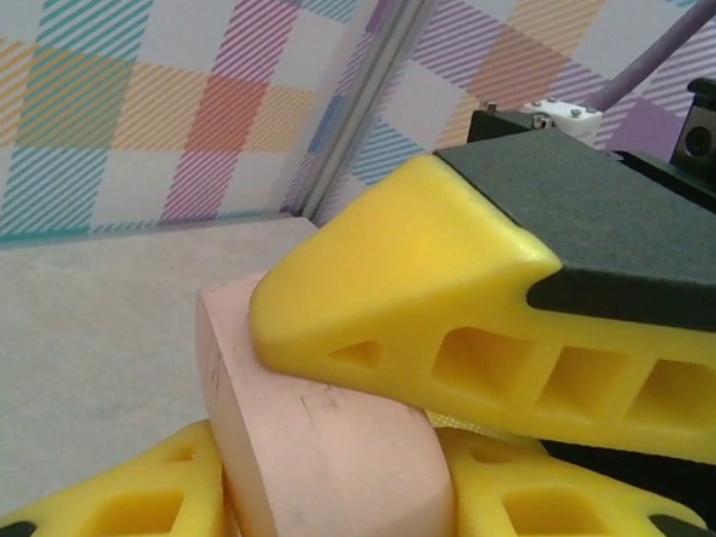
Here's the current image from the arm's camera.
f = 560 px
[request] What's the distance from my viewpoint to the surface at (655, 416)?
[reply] Its depth is about 0.073 m.
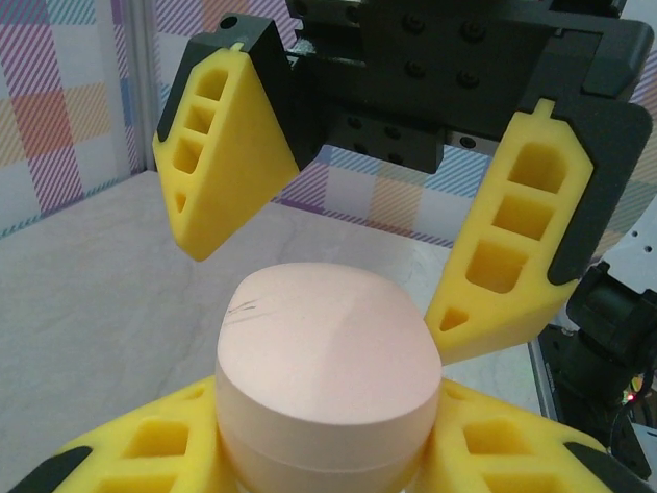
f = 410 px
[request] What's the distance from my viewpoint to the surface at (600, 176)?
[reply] Its depth is about 0.084 m.
